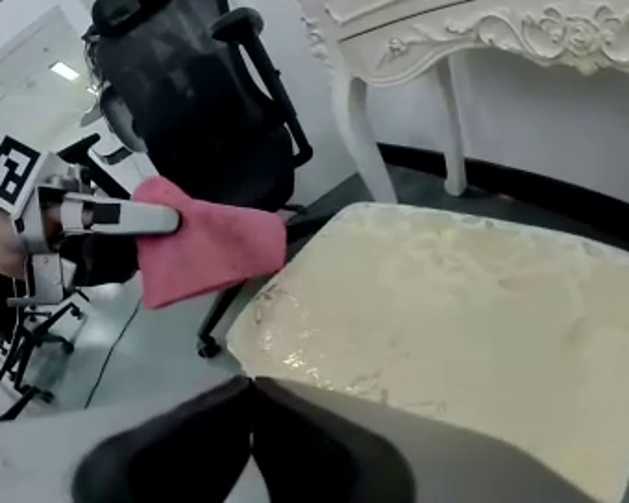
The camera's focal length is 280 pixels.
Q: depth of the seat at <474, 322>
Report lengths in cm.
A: 19.4 cm
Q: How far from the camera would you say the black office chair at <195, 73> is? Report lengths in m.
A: 0.746 m
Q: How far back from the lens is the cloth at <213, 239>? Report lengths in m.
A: 0.254 m
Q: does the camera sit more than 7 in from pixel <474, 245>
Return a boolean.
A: true
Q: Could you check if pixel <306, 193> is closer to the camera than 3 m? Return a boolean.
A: true
